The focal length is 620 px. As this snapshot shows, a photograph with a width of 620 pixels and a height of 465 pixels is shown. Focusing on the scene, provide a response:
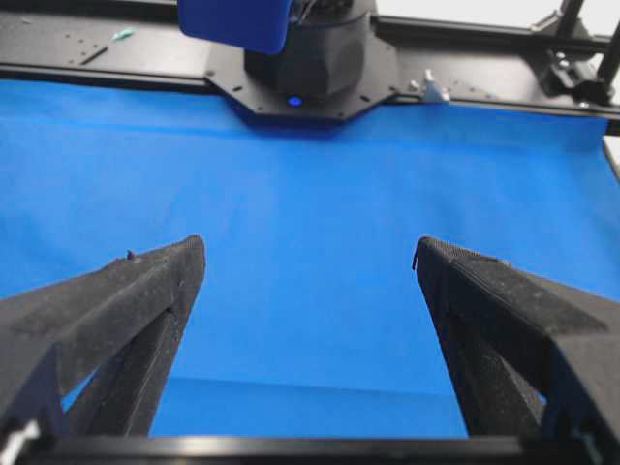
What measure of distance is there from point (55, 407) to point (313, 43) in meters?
0.531

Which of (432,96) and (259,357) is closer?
(259,357)

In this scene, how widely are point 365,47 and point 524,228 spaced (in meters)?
0.242

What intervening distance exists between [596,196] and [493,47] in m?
0.265

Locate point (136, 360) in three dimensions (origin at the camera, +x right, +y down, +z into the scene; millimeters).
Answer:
(-36, 29, 135)

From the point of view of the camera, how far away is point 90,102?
24.30 inches

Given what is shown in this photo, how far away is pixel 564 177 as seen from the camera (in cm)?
59.7

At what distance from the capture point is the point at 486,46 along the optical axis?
0.761 metres

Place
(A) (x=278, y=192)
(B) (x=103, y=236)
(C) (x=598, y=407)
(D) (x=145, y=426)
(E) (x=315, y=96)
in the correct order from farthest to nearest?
(E) (x=315, y=96)
(A) (x=278, y=192)
(B) (x=103, y=236)
(D) (x=145, y=426)
(C) (x=598, y=407)

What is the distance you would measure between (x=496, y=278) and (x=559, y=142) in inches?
22.07

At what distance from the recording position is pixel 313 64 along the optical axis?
595 millimetres

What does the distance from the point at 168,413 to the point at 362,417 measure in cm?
12.9

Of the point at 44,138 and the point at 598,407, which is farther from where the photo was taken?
the point at 44,138

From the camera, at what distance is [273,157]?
22.98 inches

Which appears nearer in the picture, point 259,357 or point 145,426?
point 145,426

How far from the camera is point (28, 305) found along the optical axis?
10.6 centimetres

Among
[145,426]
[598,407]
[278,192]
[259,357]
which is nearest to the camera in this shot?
[598,407]

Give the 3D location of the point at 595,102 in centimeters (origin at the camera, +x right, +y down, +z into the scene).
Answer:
(33.3, -14.3, 69.2)

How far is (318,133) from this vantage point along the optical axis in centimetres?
61.1

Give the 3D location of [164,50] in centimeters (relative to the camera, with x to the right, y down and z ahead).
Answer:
(-15.6, -20.4, 70.8)

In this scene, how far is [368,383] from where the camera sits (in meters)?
0.430

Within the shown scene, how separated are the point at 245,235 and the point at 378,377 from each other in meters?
0.163

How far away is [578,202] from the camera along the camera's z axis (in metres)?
0.574
